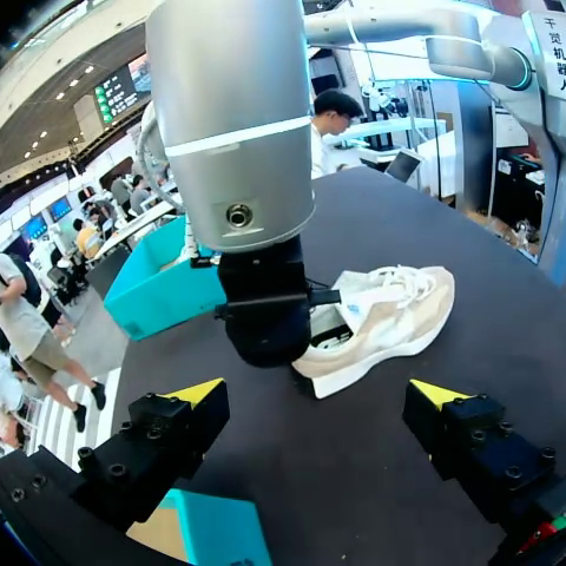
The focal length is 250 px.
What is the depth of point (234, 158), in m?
0.108
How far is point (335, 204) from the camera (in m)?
0.784
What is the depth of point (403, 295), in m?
0.298
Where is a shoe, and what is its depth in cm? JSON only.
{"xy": [393, 311], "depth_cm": 28.8}
